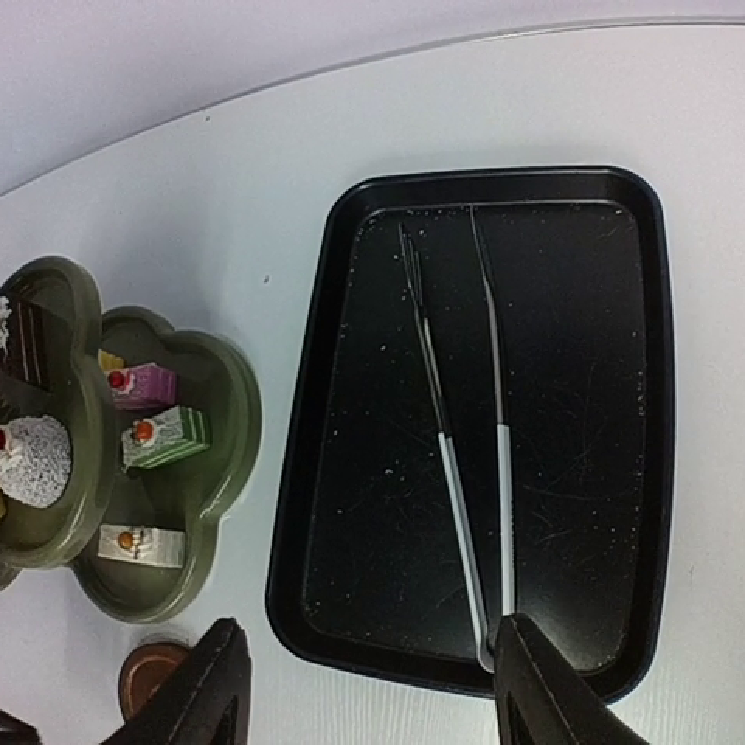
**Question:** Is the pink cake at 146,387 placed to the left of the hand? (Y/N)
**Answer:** Y

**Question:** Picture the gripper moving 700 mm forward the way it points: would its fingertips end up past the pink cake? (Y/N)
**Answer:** Y

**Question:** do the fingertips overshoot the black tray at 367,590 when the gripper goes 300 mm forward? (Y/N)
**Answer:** Y

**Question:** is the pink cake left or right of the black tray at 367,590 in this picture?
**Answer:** left

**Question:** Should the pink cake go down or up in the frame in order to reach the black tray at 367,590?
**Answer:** down

